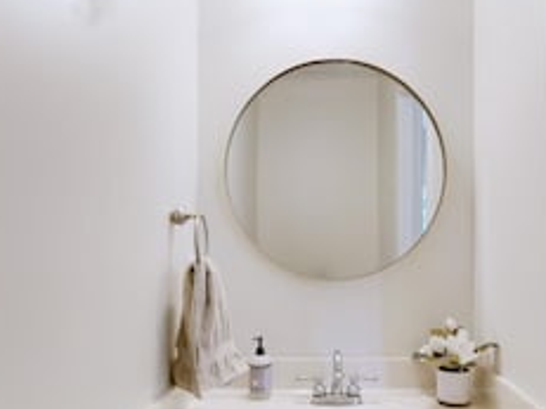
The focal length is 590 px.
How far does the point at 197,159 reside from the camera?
79.1 inches

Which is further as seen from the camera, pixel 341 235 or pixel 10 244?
pixel 341 235

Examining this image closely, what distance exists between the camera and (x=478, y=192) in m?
1.88

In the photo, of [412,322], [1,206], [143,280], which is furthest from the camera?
[412,322]

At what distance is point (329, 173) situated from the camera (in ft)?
6.56

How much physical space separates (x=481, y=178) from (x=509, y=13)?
1.65ft

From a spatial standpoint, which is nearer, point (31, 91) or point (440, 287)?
point (31, 91)

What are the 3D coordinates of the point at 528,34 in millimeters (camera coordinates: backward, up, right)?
(-1425, 407, 620)

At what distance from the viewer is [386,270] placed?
1954mm

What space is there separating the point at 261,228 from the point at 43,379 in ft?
3.87

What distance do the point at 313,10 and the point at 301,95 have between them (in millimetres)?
278

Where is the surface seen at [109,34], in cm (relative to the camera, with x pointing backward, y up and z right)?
(-118, 32, -31)

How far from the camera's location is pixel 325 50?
1.99 m

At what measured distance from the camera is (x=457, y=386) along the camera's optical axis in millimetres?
1723

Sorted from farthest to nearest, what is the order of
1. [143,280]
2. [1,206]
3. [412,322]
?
1. [412,322]
2. [143,280]
3. [1,206]

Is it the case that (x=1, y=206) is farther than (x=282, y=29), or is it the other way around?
(x=282, y=29)

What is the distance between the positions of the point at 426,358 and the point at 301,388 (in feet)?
1.38

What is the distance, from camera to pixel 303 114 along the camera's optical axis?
6.59 feet

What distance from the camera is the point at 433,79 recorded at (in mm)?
1969

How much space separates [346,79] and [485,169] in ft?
1.79

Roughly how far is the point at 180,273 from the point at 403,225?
743mm

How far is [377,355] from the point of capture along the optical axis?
1.92m

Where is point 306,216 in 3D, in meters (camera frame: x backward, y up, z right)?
(-1.99, -0.04, 0.12)
